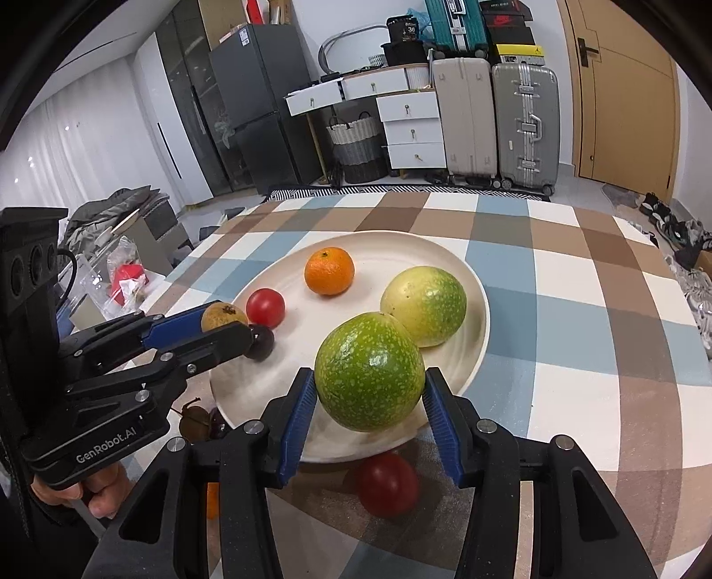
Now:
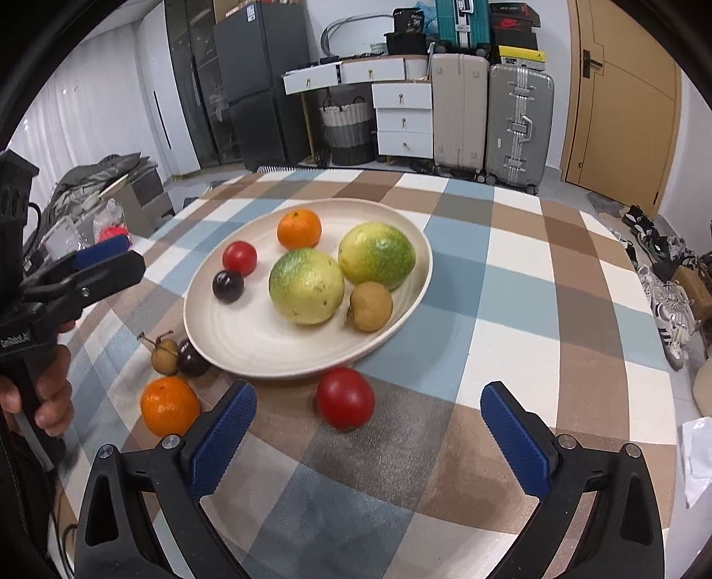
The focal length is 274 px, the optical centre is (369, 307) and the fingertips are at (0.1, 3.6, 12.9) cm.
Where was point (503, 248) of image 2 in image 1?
[550, 273]
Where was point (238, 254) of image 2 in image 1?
[264, 304]
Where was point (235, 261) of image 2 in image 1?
[262, 312]
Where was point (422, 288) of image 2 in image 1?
[482, 339]
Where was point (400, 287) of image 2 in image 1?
[451, 337]
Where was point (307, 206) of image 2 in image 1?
[334, 241]
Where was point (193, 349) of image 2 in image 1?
[223, 419]
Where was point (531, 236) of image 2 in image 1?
[575, 254]
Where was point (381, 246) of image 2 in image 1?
[440, 298]
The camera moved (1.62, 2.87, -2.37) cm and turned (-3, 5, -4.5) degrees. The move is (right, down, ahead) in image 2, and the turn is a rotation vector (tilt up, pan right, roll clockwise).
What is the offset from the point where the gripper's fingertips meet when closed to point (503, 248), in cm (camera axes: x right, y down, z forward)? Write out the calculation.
Same point in image 1: (550, 273)
Lens distortion: too large to triangulate
Estimated depth ≈ 25.0 cm
Right of the camera ≈ 13.7 cm
Down from the camera ≈ -6.1 cm
Offset = (right, down, depth) − fingertips = (13.7, -6.1, 25.0) − (0.1, 3.6, 12.9) = (13.6, -9.7, 12.1) cm
Would the fingertips close on that exact spot? no
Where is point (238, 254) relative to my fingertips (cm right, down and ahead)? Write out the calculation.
Same point in image 1: (264, 304)
Lens distortion: too large to triangulate
Estimated depth ≈ 22.9 cm
Right of the camera ≈ -12.1 cm
Down from the camera ≈ -4.9 cm
Offset = (right, down, depth) − fingertips = (-12.1, -4.9, 22.9) − (0.1, 3.6, 12.9) = (-12.2, -8.5, 10.0) cm
Would the fingertips close on that exact spot? no
